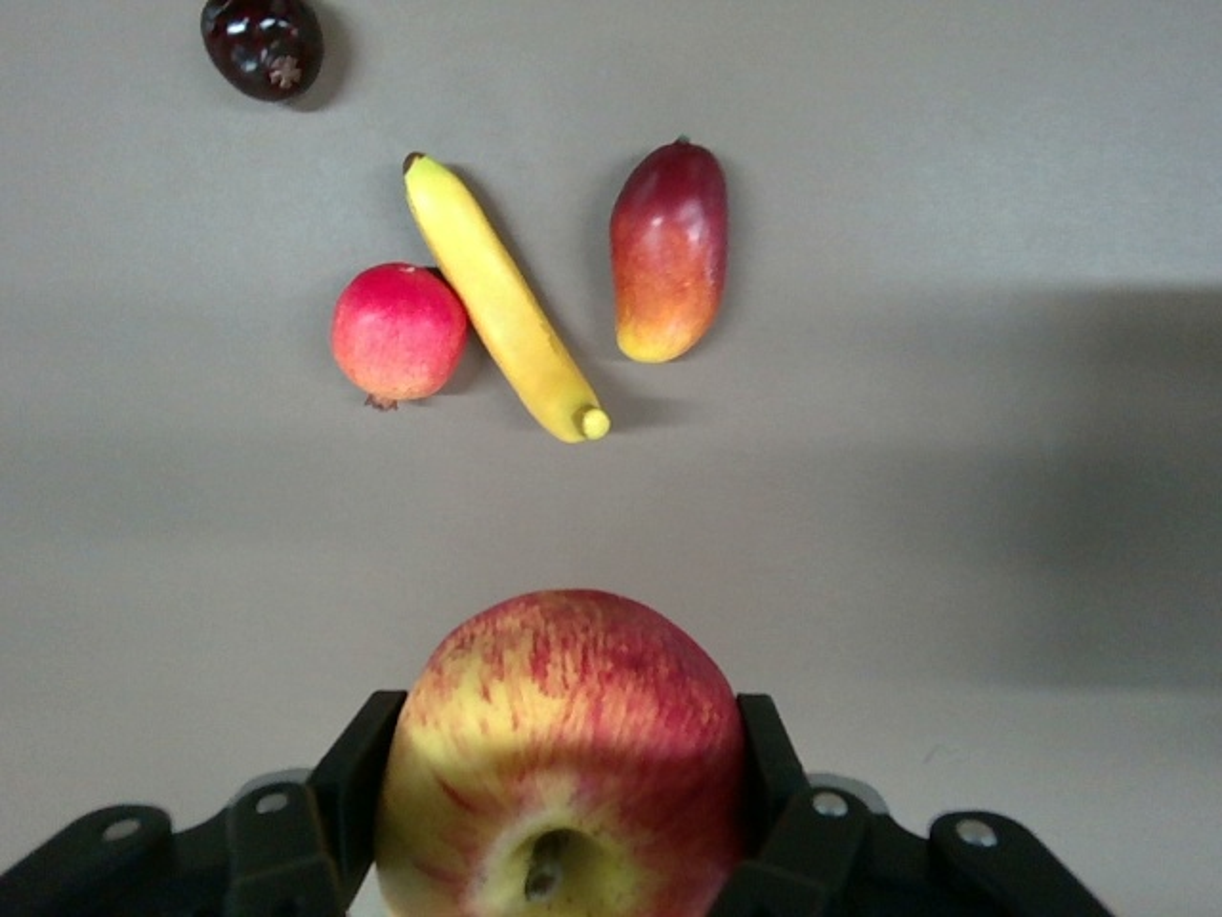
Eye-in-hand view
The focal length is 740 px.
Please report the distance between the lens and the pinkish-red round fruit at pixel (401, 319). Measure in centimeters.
40.6 centimeters.
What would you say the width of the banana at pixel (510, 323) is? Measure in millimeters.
39 millimeters wide.
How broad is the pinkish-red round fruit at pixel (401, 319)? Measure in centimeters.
I'd say 7.6 centimeters.
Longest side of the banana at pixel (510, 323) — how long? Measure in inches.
About 7.4 inches.
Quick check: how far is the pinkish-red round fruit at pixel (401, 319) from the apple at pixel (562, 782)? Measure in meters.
I get 0.330 meters.
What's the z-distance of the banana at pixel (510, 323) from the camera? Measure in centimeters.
It's 43.2 centimeters away.
